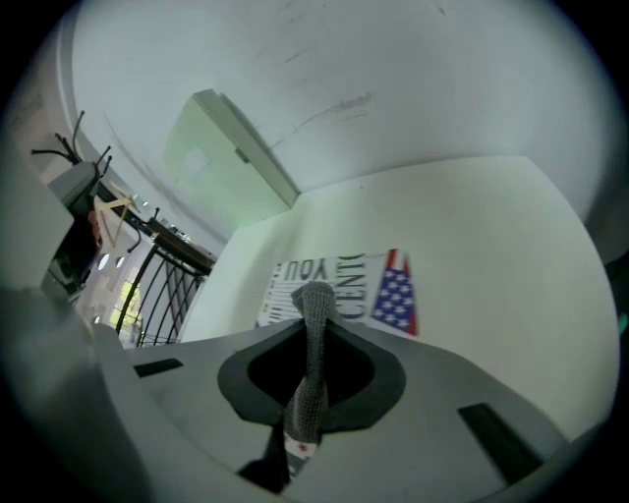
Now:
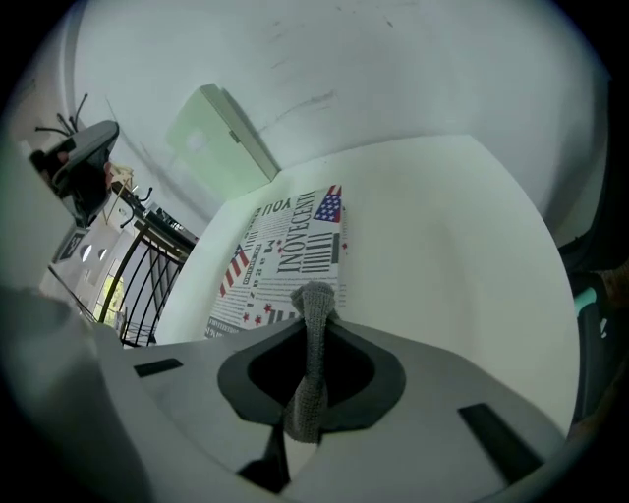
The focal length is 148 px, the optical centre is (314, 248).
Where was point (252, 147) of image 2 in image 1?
[264, 168]
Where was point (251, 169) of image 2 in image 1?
[264, 194]
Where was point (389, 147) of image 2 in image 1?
[443, 171]
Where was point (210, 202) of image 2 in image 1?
[224, 225]
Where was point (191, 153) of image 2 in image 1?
[193, 176]
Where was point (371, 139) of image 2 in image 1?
[416, 157]
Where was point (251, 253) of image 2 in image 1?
hidden
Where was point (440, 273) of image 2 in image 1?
out of view
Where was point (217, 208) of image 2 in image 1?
[230, 229]
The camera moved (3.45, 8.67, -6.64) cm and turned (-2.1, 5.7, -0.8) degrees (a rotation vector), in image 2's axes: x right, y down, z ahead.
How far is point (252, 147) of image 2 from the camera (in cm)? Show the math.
Match in image 1: (264, 168)
Lens distortion: too large to triangulate
Depth by eye ≈ 34.6 cm
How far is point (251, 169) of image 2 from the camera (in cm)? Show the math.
Match in image 1: (264, 194)
Lens distortion: too large to triangulate
Depth by eye ≈ 38.6 cm
